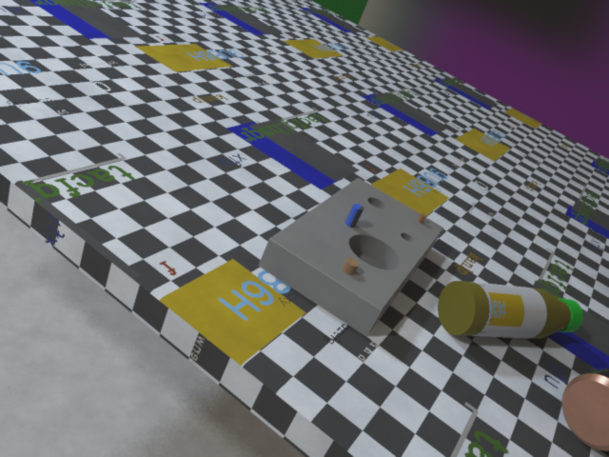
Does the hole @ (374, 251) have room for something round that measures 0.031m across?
yes
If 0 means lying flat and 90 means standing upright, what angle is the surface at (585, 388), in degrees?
90
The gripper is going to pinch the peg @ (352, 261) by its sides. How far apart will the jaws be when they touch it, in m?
0.011
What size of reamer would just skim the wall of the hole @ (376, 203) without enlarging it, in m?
0.019
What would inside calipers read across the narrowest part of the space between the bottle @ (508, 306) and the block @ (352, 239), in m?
0.029
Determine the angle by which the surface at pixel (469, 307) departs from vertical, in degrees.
0
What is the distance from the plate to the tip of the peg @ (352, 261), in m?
0.008
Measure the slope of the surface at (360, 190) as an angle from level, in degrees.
0
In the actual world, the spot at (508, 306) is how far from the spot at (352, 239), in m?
0.136
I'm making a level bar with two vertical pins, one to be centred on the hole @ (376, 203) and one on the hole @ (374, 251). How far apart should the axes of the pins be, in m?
0.091
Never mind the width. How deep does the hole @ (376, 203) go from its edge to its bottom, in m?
0.007
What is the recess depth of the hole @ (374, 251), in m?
0.020
